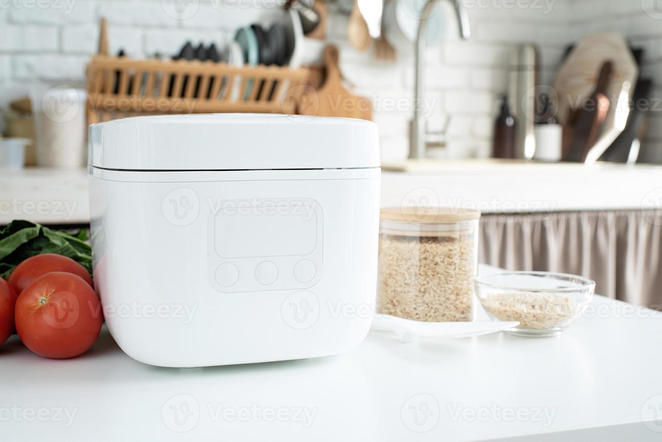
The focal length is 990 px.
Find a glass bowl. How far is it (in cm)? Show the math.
Location: (535, 299)
Opposite edges: (477, 296), (589, 301)
Size in pixels = √((589 - 477)² + (301 - 296)²) = 112 px
True size ≈ 10.8 cm
Depth = focal length × true size / size in pixels = 990 × 10.8 / 112 = 95.5 cm
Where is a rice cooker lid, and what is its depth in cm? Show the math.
Location: (233, 143)
Opposite edges: (90, 143), (378, 141)
Size in pixels = √((378 - 90)² + (143 - 141)²) = 288 px
True size ≈ 23.6 cm
Depth = focal length × true size / size in pixels = 990 × 23.6 / 288 = 81.1 cm
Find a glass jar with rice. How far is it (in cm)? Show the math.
Location: (428, 264)
Opposite edges: (427, 320), (428, 207)
Size in pixels = √((428 - 427)² + (320 - 207)²) = 113 px
True size ≈ 11.2 cm
Depth = focal length × true size / size in pixels = 990 × 11.2 / 113 = 98.1 cm
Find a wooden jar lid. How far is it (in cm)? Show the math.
Location: (428, 215)
Opposite edges: (379, 214), (480, 215)
Size in pixels = √((480 - 379)² + (215 - 214)²) = 101 px
True size ≈ 10.0 cm
Depth = focal length × true size / size in pixels = 990 × 10.0 / 101 = 98.0 cm
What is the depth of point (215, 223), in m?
0.814
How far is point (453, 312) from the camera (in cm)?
97.7
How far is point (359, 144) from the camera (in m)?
0.843
